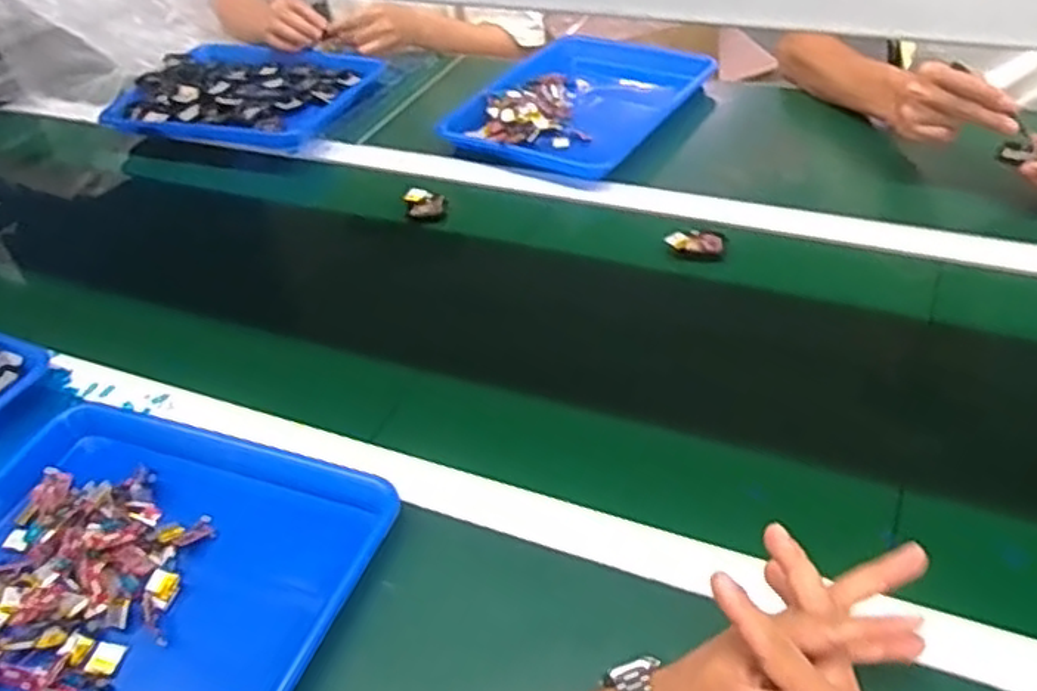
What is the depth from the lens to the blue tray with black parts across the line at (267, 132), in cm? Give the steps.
Edge pixels: (100, 122), (385, 65)
Real span across the line of sight ~ 40.6 cm
Apparent span = sqrt((385 - 100)**2 + (122 - 65)**2) = 291 px
Focal length ~ 830 px
Depth = focal length * real span / apparent span = 830 * 40.6 / 291 = 115.8 cm
